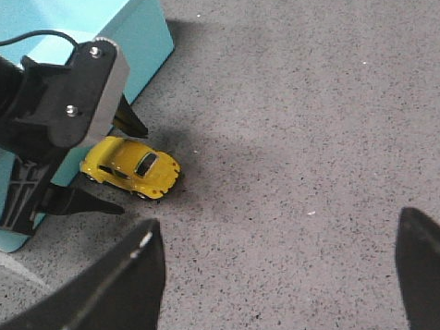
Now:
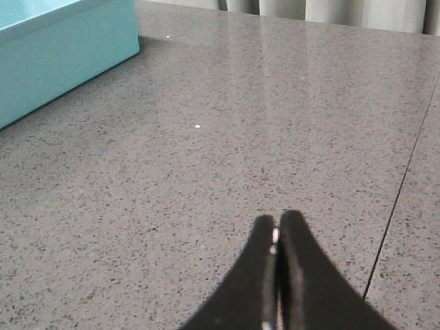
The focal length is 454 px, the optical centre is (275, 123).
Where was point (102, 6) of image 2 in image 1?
[127, 22]
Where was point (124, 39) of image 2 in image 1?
[157, 43]
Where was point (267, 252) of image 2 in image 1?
on the gripper
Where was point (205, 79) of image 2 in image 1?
[256, 81]
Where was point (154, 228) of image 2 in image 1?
[257, 315]
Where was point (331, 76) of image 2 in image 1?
[397, 54]
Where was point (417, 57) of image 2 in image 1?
out of view
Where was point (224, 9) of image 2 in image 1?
out of view
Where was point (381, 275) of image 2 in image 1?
out of view
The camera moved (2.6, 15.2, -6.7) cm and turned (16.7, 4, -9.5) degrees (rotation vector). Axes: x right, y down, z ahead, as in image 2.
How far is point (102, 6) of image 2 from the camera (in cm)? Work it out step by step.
In image 1: (127, 22)
Lens distortion: small
Without the rotation = (127, 22) rotated by (-16.7, -4, 9.5) degrees = (104, 129)
Disparity in y = 129 − 6 = 123 px
Pixels from centre = 129 − 123 = 6 px
Depth = (focal length × move down − pixels from centre × move ahead) ÷ disparity = (454 × 15.2 − 6 × (-6.7)) ÷ 123 = (6900.8 − (-40.2)) ÷ 123 = 6941 ÷ 123 = 56.4 cm
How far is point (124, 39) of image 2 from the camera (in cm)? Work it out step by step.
In image 1: (157, 43)
Lens distortion: small
Without the rotation = (157, 43) rotated by (-16.7, -4, 9.5) degrees = (128, 154)
Disparity in y = 154 − 39 = 115 px
Pixels from centre = 154 − 123 = 31 px
Depth = (focal length × move down − pixels from centre × move ahead) ÷ disparity = (454 × 15.2 − 31 × (-6.7)) ÷ 115 = (6900.8 − (-207.7)) ÷ 115 = 7108.5 ÷ 115 = 61.8 cm
